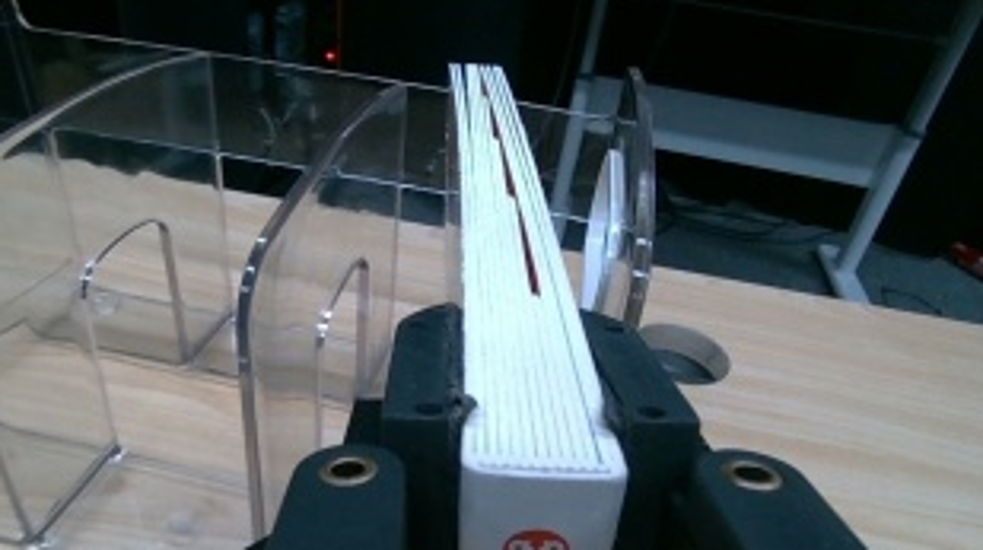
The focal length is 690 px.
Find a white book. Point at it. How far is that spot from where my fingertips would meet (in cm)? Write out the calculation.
Where the fingertips would meet: pixel (508, 383), depth ≈ 11.2 cm
White book: pixel (529, 392), depth ≈ 8.3 cm
Forward = object depth − fingertip depth = 8.3 − 11.2 = -2.9 cm
Right of the fingertips ≈ 0.0 cm
Down from the fingertips ≈ -0.1 cm
Distance = √(forward² + right² + down²) = √((-2.9)² + 0.0² + (-0.1)²) = 2.9 cm
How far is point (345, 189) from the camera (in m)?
0.207
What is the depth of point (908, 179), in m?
1.828
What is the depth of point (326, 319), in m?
0.212
